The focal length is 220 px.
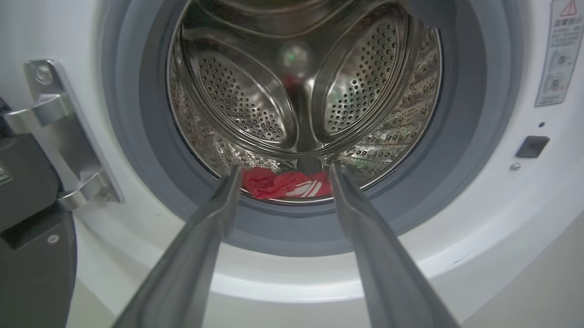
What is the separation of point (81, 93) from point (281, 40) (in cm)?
40.6

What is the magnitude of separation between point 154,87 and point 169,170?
3.21 inches

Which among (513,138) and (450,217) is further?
(450,217)

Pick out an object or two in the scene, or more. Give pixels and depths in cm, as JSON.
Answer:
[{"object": "raised paddle", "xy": [361, 86], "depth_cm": 55.8}, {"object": "steel drum", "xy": [246, 105], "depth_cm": 59.2}]

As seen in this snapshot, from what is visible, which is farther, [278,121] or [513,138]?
[278,121]

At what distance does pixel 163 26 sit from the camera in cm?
18.6

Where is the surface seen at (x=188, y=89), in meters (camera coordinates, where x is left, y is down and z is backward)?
(0.246, -0.167, -0.540)

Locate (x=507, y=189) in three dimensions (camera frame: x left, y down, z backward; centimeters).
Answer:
(-22.6, 3.2, -22.5)

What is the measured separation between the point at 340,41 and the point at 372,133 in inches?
9.31

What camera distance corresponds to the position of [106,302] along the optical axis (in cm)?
33.6

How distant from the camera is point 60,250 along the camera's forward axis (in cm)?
18.5

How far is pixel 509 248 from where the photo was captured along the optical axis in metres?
0.253

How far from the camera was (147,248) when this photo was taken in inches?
10.81

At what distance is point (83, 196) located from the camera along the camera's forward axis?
0.646 feet

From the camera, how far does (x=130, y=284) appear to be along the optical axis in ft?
0.986

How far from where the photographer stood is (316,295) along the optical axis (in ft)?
1.047

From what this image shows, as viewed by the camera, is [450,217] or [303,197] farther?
[303,197]

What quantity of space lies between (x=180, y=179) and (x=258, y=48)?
372 mm
